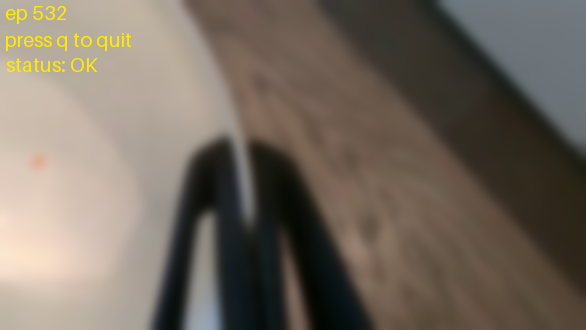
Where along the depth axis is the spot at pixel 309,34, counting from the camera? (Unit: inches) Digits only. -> 29.9
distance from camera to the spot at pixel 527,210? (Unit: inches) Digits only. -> 29.5
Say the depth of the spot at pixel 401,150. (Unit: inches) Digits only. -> 29.2
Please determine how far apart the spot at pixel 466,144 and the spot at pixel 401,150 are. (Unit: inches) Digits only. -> 3.0
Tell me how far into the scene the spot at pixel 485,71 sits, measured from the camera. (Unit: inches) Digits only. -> 30.6
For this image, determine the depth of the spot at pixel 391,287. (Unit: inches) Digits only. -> 27.8
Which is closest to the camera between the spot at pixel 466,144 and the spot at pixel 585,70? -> spot at pixel 585,70
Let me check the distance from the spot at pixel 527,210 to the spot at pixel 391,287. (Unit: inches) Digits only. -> 7.1
